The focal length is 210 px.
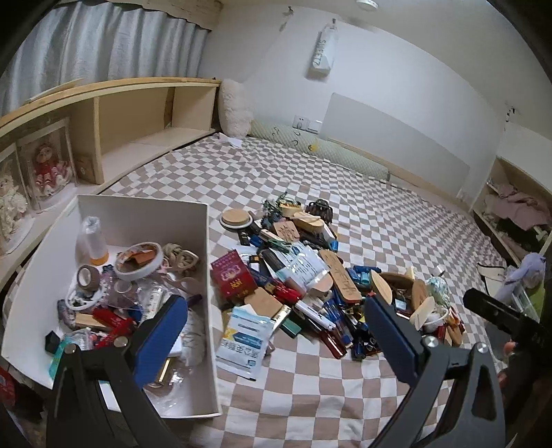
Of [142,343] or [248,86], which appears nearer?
[142,343]

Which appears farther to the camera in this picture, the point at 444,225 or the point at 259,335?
the point at 444,225

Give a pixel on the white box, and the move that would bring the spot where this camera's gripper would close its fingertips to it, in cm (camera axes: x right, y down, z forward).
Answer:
[145, 214], offset (-22.2, -7.3, 18.7)

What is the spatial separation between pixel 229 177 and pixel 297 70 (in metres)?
0.893

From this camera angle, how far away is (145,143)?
0.717 m

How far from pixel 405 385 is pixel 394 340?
34.9 cm

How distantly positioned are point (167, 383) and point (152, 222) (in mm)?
263

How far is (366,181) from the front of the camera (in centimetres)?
102.7

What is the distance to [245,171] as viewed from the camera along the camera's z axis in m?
0.758

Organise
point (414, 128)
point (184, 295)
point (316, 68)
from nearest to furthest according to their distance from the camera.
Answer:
point (184, 295) → point (316, 68) → point (414, 128)

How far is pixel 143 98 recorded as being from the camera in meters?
0.673

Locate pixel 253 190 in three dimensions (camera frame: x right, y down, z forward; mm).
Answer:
(-65, -149, 676)

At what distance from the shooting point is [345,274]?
42.5 centimetres

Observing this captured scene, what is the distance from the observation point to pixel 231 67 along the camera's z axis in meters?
1.013

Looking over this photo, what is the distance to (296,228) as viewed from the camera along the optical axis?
0.555 m

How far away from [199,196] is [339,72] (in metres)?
1.112

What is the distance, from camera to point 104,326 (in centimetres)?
20.9

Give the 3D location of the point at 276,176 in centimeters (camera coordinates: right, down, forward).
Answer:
(1.2, -23.2, 80.1)
